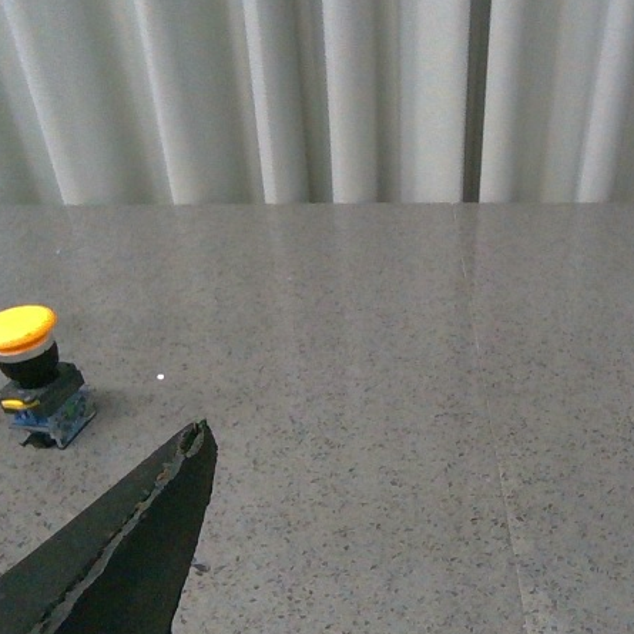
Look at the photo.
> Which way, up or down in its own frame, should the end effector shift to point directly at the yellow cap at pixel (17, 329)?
down
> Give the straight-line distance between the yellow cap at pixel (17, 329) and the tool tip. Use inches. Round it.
approximately 11in
